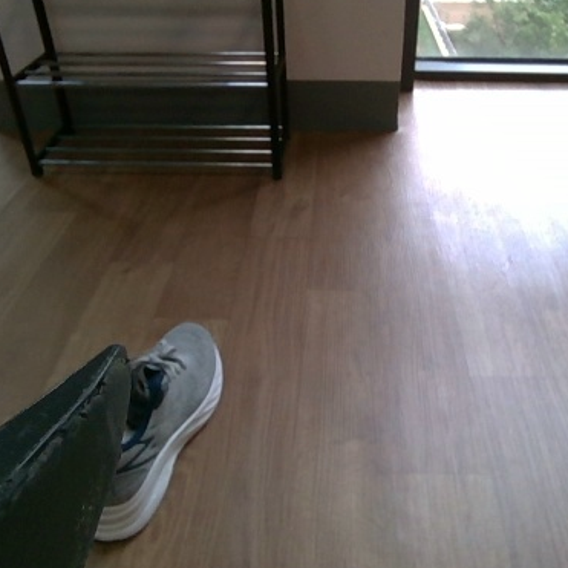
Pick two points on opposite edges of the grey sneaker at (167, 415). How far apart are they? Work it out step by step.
Physical size ~ 22.0 cm
Opposite edges: (145, 524), (187, 323)
Size in the image = sqrt((187 - 145)**2 + (524 - 323)**2) = 205 px
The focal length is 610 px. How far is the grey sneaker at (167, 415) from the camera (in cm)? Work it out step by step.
Distance from the camera = focal length * physical size / size in the image = 610 * 22.0 / 205 = 65.5 cm
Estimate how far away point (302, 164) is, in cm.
122.9
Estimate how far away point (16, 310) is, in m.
0.851
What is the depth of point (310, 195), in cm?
112.8
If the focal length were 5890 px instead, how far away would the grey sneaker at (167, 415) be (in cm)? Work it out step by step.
Distance from the camera = focal length * physical size / size in the image = 5890 * 22.0 / 205 = 632.1 cm
